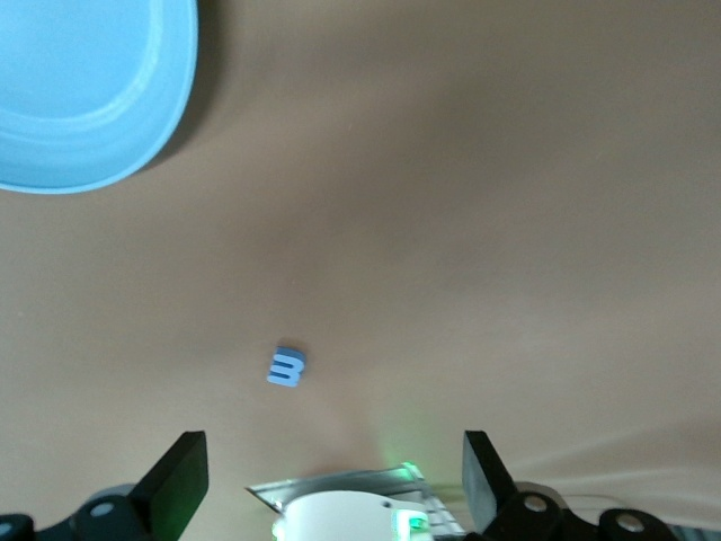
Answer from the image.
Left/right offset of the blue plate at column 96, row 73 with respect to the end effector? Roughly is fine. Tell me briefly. For the blue plate at column 96, row 73: 116 millimetres left.
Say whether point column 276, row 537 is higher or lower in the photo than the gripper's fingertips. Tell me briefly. In the photo, point column 276, row 537 appears lower than the gripper's fingertips.
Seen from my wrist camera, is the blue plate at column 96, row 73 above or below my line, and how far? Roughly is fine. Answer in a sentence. The blue plate at column 96, row 73 is 153 millimetres up.
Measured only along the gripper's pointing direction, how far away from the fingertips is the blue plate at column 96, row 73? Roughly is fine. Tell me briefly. About 53 millimetres.
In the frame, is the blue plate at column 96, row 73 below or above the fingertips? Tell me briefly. The blue plate at column 96, row 73 appears above the fingertips in the frame.
